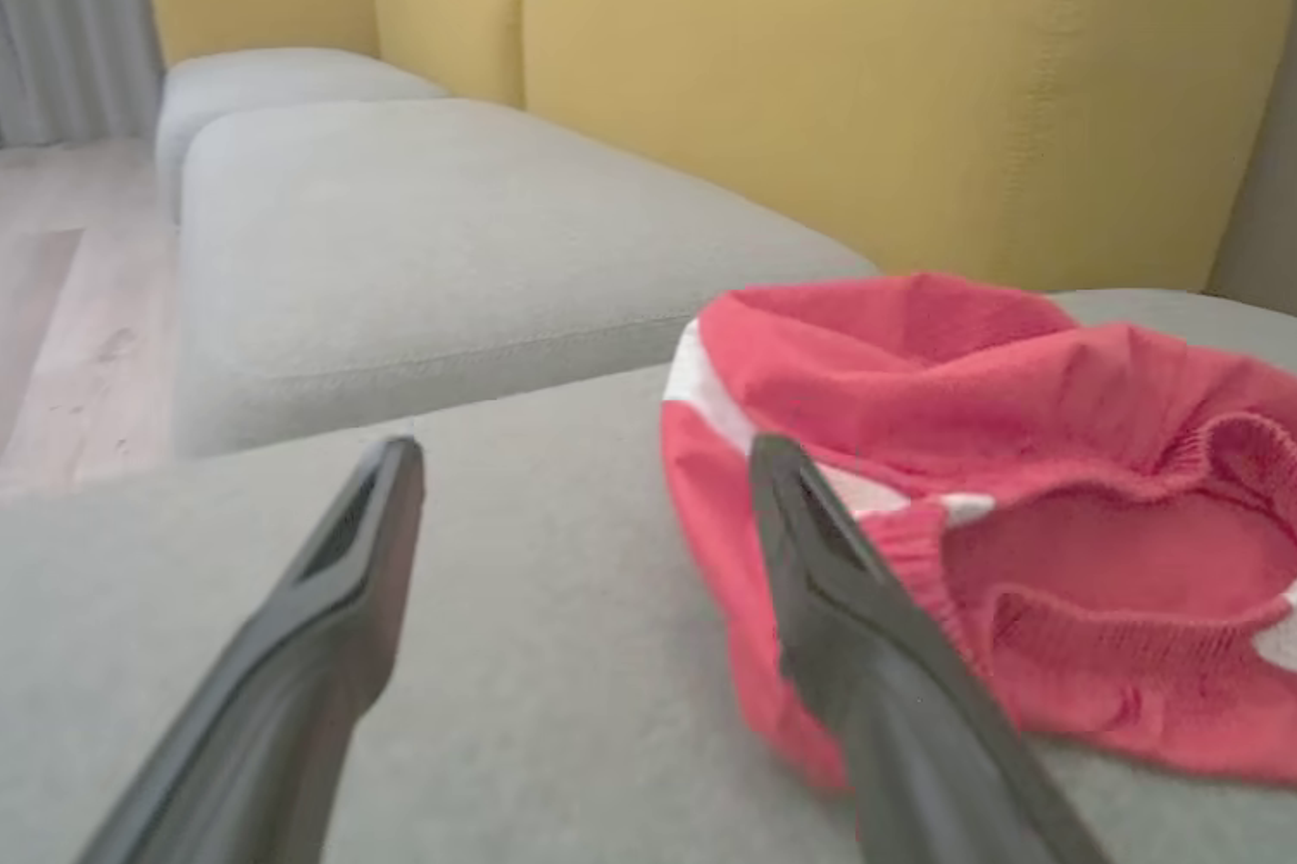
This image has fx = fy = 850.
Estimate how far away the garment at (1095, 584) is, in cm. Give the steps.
Physical span ≈ 11.5 cm
Opposite edges: (1095, 328), (1095, 744)
Span in the image = 744 - 328 = 416 px
Depth = focal length * physical span / span in the image = 850 * 11.5 / 416 = 23.5 cm
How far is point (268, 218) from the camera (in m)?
0.761
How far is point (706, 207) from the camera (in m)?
0.796
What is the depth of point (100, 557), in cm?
28.4
